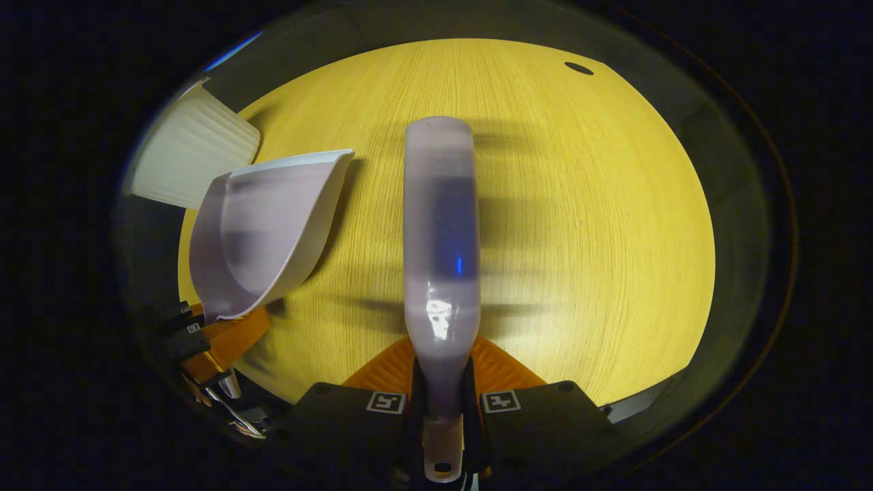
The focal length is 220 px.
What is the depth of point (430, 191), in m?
0.089
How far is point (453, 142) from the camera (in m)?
0.090
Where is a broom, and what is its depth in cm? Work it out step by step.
Position in the image: (440, 224)
Edge pixels: (404, 301), (479, 298)
Size in the image = √((479 − 404)² + (301 − 298)²) = 75 px
Real size ≈ 3.2 cm
Distance = focal length × real size ÷ size in the image = 220 × 3.2 ÷ 75 = 9.4 cm
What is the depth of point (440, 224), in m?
0.088
